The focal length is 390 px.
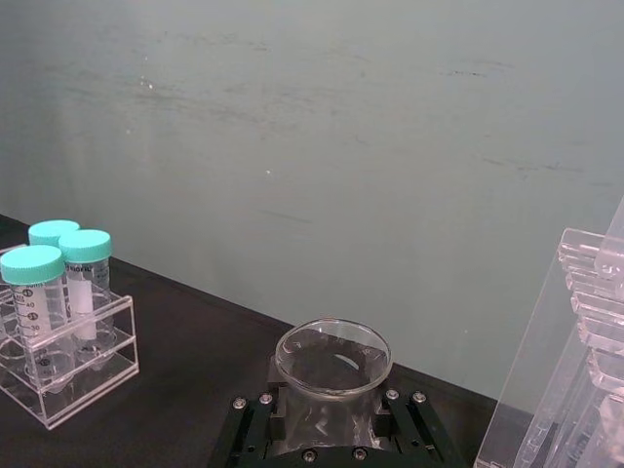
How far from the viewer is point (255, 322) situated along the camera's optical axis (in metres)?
0.414

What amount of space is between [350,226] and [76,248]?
1.780 ft

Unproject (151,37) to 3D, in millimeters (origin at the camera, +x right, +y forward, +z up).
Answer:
(-339, 813, 422)

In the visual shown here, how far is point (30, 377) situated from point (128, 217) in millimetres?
828

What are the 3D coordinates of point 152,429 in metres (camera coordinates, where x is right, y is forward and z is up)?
(-0.116, 0.280, -0.143)

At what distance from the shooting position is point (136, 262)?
3.532 feet

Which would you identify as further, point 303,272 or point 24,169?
point 24,169

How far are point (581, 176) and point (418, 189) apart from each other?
0.773ft

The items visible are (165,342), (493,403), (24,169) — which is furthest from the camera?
(24,169)

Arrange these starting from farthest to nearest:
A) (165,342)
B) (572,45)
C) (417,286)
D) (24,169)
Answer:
1. (24,169)
2. (417,286)
3. (572,45)
4. (165,342)

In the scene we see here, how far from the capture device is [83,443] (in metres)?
0.264

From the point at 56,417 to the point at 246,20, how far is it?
2.261 ft

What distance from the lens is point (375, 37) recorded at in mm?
618

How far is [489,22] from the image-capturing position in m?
0.545

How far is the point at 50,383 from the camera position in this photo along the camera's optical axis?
266 millimetres

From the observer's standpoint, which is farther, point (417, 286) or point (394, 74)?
point (417, 286)

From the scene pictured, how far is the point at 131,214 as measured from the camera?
1020 mm

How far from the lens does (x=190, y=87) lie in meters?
0.810

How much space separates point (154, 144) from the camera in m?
0.903

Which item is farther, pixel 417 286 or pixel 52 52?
pixel 52 52

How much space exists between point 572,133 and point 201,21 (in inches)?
26.87

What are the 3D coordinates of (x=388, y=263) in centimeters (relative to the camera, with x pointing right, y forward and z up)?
(15.1, 74.3, -5.5)

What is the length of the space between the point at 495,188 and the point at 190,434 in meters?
0.553
